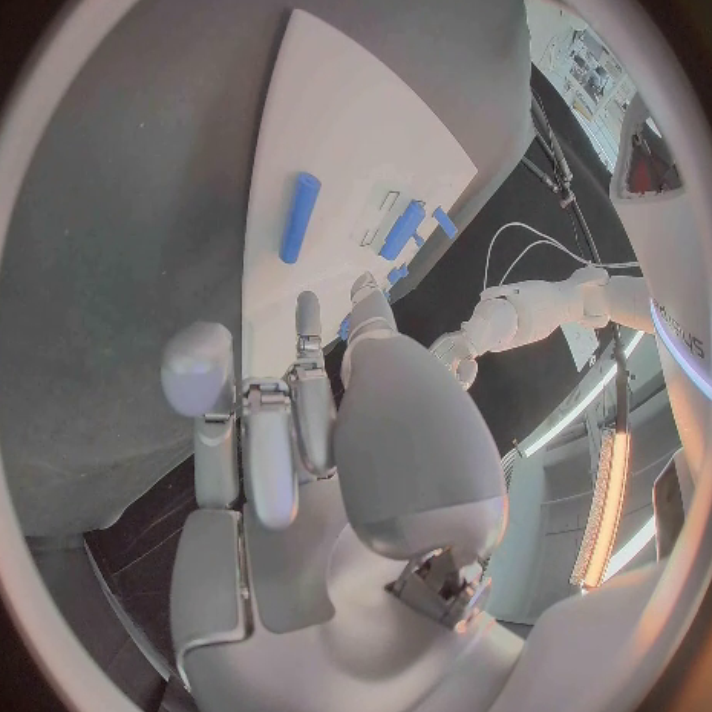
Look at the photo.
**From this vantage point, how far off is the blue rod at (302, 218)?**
As far as I can tell, the blue rod at (302, 218) is 0.107m from the camera.

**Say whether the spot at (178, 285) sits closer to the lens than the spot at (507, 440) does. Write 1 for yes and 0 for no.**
1

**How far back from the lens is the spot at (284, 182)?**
The spot at (284, 182) appears at a camera distance of 0.096m.

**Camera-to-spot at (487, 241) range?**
The spot at (487, 241) is at a depth of 0.650m.

